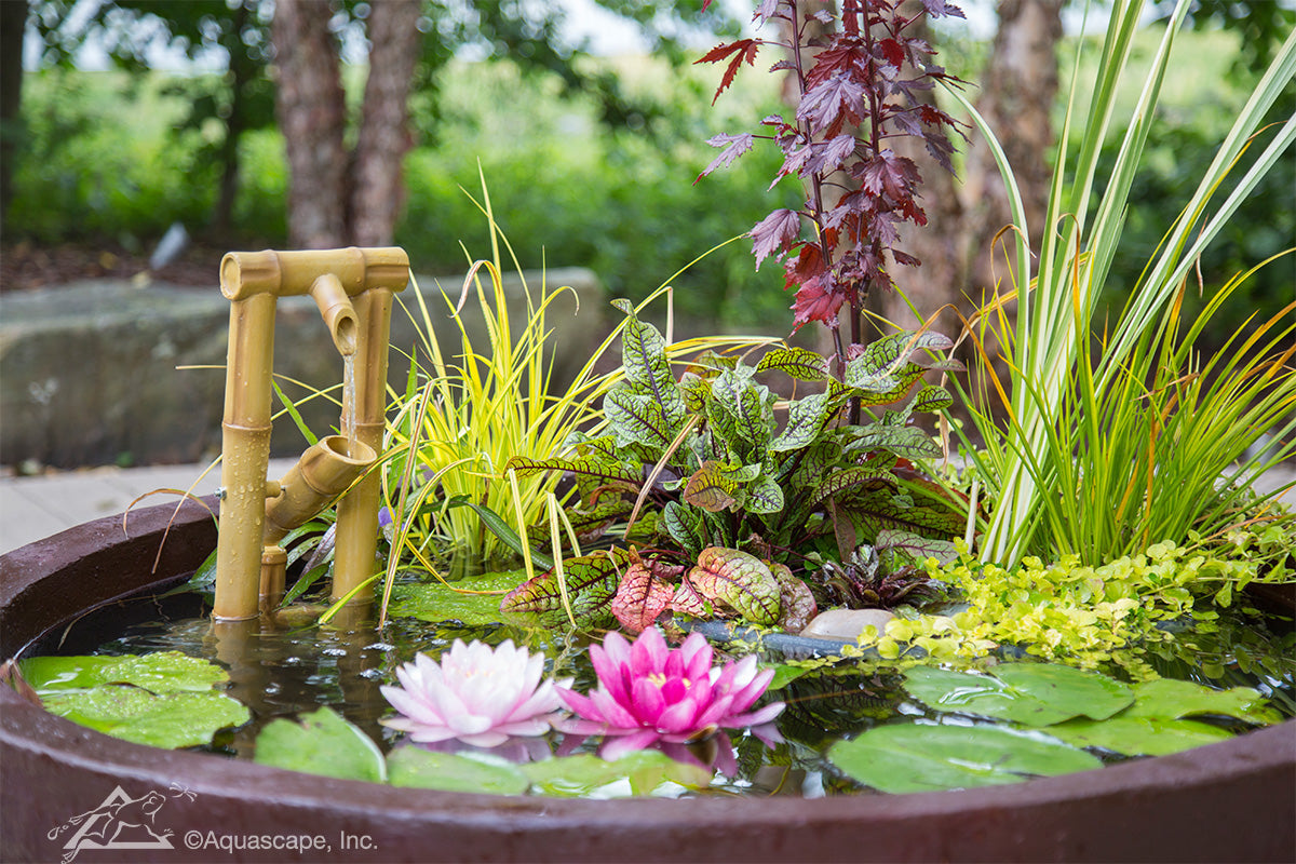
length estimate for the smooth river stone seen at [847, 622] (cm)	6.0
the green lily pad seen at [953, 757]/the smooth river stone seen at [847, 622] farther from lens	smooth river stone
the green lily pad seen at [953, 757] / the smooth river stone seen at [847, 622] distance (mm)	200
